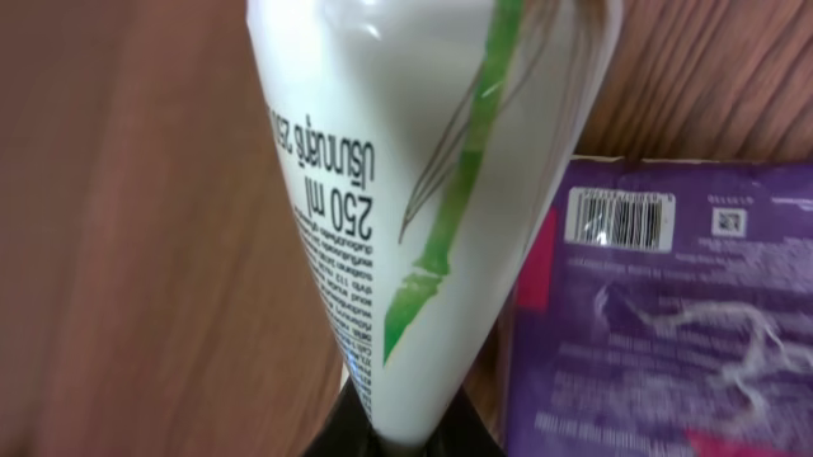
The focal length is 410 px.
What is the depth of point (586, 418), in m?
0.144
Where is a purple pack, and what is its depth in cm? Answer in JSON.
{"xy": [662, 349], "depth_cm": 13.4}
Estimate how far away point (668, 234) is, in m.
0.131
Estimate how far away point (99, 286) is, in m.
0.335
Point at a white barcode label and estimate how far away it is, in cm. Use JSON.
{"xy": [623, 220], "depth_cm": 13.7}
